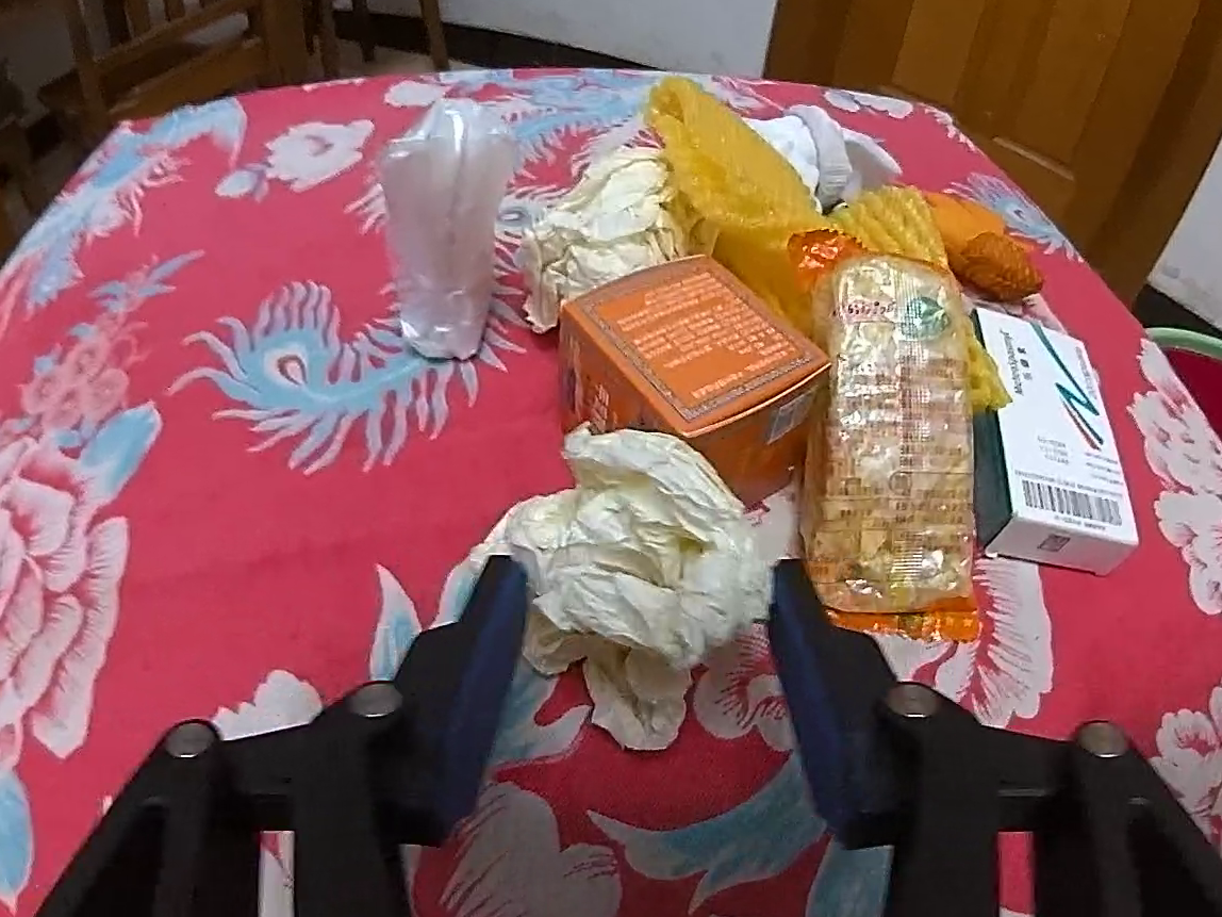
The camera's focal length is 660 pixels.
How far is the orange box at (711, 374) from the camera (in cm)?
15.5
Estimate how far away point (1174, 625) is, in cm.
15.3
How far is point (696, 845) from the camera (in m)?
0.114
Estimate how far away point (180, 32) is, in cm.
69.5
